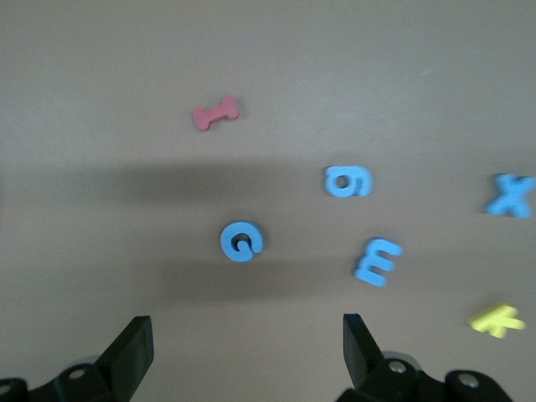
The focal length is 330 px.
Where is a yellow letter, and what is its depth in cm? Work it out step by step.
Pixel: (496, 318)
Edges: (479, 331), (518, 311)
Size in the image = sqrt((518 - 479)**2 + (331 - 311)**2) = 44 px
Physical size ~ 3.7 cm
Depth = focal length * physical size / size in the image = 330 * 3.7 / 44 = 27.8 cm
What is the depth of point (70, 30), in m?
0.23
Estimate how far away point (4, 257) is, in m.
0.26
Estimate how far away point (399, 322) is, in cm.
26.3
